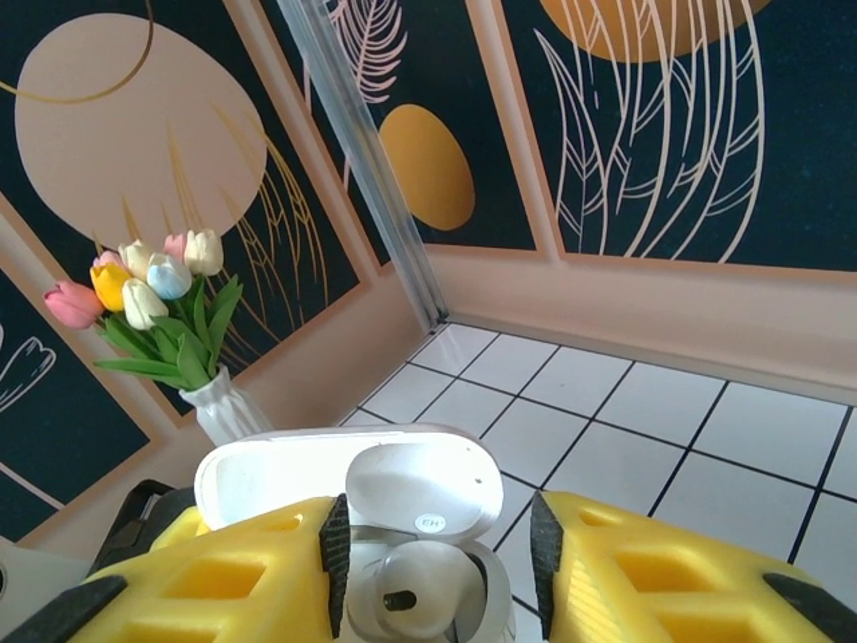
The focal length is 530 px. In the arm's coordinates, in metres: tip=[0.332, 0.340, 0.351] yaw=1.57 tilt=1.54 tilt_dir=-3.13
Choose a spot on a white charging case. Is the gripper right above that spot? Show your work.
White charging case: pixel (430, 485)
Spot straight below the gripper: (444, 530)
Error right in the image ~ 0.000 m
Error up in the image ~ 0.006 m
Image right, in the arm's axes = (cos(yaw), sin(yaw)) = (cos(1.57), sin(1.57)) = (0.001, 1.000)
Image up, in the arm's axes = (-sin(yaw), cos(yaw)) = (-1.000, 0.001)
Move = error right * image right + error up * image up = 0.000 * (0.001, 1.000) + 0.006 * (-1.000, 0.001) = (-0.006, 0.000) m
New position = tip + move = (0.332, 0.340) + (-0.006, 0.000) = (0.326, 0.340) m
Length of the move = sqrt((-0.006)**2 + 0.000**2) = 0.006 m
Lined up (within 0.02 m)? 0.006 < 0.02, so yes
